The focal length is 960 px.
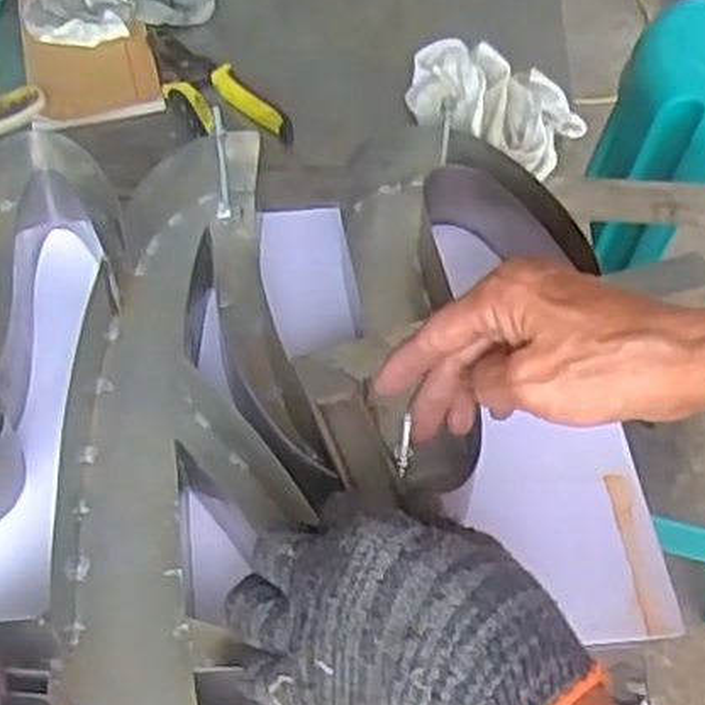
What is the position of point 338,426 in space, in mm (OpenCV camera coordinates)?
(-7, 37, 479)

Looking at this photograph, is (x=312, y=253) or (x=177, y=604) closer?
(x=177, y=604)

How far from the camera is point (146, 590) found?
0.483 m

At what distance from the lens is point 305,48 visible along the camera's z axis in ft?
2.611

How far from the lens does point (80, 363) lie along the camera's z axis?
56.5 cm

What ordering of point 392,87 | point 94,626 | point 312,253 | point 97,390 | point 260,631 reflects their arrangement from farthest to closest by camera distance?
point 392,87 > point 312,253 > point 97,390 > point 94,626 > point 260,631

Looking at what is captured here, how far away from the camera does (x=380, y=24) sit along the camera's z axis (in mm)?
838

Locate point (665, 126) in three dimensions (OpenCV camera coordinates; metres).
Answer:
(0.266, -0.192, 0.840)

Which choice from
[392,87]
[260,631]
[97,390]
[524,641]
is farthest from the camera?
[392,87]

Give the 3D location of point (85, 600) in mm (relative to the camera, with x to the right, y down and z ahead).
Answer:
(-135, 126, 477)

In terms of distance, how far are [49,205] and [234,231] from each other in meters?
0.122

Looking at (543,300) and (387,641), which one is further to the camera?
(543,300)

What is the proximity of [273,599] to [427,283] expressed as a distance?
290 mm

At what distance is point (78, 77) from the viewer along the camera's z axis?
0.765m

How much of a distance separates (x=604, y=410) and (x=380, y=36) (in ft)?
1.737

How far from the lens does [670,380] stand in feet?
1.241

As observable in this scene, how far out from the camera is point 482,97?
0.652 m

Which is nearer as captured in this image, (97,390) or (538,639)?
(538,639)

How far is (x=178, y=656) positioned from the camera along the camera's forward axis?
46.1cm

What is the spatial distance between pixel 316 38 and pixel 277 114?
4.98 inches

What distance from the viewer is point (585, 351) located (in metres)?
0.385

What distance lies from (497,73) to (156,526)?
15.43 inches

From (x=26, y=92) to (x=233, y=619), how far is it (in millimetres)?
512
